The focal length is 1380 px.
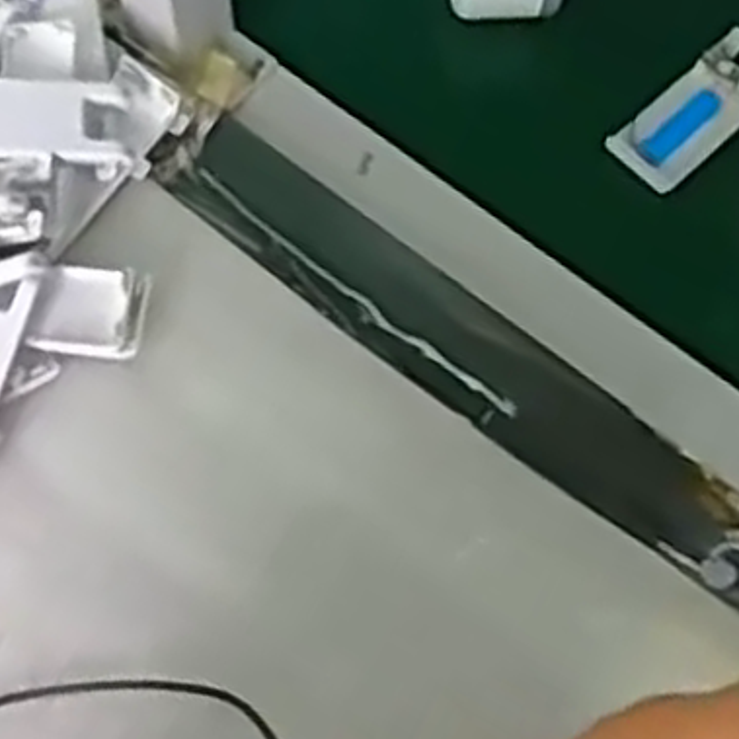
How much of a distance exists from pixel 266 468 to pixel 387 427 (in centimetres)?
5.7

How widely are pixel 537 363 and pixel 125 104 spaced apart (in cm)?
22.8

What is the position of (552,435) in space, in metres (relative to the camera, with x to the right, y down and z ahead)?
(0.083, 0.029, 0.628)

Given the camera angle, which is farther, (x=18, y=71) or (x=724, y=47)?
(x=724, y=47)

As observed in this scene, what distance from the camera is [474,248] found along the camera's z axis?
0.66 metres

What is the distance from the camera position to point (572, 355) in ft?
2.10

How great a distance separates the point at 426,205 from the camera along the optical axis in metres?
0.67

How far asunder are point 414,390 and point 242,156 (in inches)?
5.72

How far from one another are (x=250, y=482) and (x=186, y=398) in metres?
0.05

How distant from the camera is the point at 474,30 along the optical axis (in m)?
0.70

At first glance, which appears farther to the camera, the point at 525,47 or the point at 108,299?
the point at 525,47

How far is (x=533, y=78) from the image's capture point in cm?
69.4

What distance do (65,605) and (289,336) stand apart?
0.15m

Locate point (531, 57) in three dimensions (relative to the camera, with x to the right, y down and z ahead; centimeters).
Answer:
(8.4, -16.1, 69.7)

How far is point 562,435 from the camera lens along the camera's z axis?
62.8 centimetres

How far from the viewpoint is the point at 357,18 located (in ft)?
2.31

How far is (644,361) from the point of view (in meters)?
0.64

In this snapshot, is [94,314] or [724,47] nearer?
[94,314]

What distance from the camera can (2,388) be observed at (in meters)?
0.61

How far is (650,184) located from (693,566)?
18.6cm

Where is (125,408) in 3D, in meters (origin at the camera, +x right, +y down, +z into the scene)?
(-0.109, 0.016, 0.624)
